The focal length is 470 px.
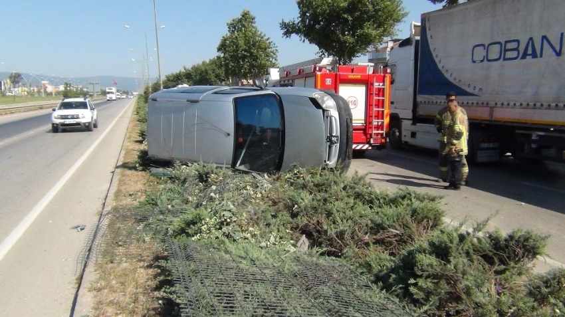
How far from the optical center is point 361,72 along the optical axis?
12719 mm

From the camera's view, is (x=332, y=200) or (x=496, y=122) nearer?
(x=332, y=200)

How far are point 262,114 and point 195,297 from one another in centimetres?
468

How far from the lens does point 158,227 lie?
5117 mm

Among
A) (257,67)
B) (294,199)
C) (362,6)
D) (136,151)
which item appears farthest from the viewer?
(257,67)

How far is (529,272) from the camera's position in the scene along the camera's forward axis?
3561 millimetres

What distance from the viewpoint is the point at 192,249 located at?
420 centimetres

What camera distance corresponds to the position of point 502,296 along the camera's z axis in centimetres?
317

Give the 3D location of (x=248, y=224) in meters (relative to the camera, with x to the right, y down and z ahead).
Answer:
(-0.36, 0.70, 4.98)

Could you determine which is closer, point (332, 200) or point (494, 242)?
point (494, 242)

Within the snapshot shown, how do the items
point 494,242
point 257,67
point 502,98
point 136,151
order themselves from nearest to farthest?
point 494,242, point 502,98, point 136,151, point 257,67

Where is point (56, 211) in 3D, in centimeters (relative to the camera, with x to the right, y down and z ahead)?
(-356, 84, 746)

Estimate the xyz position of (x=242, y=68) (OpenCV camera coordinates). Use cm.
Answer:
(-319, -723, 3812)

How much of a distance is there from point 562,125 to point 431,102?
410cm

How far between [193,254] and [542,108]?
802 centimetres

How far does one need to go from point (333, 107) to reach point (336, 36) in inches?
625

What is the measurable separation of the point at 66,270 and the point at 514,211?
639 cm

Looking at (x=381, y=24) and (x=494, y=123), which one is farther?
(x=381, y=24)

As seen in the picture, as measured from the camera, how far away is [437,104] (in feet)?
40.9

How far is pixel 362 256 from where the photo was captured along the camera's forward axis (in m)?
4.40

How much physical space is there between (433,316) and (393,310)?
1.25 feet

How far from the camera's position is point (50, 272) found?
16.4 ft

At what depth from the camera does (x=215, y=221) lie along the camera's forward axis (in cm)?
478
